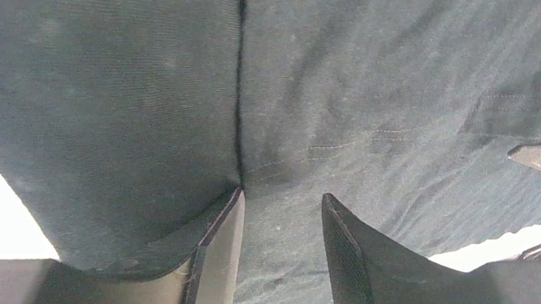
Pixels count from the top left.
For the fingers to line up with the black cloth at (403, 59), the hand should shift 48 mm to the right.
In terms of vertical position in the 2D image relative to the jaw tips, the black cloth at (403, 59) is further up.
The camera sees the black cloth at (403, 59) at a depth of 138 mm.
